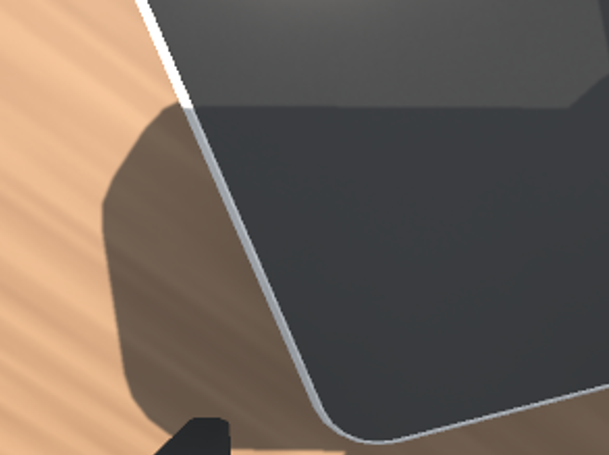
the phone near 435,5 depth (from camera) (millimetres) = 113
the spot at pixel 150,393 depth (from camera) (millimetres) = 155
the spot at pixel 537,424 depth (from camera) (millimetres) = 149
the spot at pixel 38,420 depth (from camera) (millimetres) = 160
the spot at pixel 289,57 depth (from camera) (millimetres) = 118
